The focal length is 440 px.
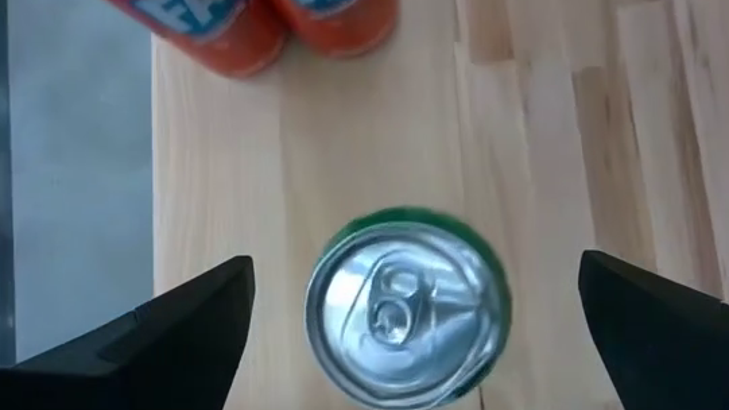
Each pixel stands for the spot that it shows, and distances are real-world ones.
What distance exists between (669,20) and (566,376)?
0.310 meters

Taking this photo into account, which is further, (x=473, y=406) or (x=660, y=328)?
(x=473, y=406)

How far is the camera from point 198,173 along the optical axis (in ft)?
0.890

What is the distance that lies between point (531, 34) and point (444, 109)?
0.648ft

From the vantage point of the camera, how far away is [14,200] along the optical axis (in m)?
1.464

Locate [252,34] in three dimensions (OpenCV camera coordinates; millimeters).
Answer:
(-58, -89, 226)

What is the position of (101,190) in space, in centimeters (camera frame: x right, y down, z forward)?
(-83.9, -4.5, 139.3)

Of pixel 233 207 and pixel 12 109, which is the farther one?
pixel 12 109

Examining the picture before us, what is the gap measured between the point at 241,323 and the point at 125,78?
1.558 m

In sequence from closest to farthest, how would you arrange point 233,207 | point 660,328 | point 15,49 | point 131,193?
1. point 660,328
2. point 233,207
3. point 131,193
4. point 15,49

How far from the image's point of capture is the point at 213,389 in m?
0.086

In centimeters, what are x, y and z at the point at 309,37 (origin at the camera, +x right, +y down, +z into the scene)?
(-2.9, -8.8, 22.8)

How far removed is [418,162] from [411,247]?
132 mm

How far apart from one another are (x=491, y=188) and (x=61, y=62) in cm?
162.8

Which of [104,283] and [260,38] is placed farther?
[104,283]

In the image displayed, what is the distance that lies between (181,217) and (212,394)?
0.206m

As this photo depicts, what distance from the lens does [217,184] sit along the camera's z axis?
0.268 m

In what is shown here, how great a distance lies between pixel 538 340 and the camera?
36.3 cm

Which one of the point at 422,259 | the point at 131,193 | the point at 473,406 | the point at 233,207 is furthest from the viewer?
the point at 131,193

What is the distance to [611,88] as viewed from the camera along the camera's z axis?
36.6 cm

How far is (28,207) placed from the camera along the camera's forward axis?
1449mm

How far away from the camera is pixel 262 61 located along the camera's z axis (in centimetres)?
25.2

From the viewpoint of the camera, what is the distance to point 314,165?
0.845ft
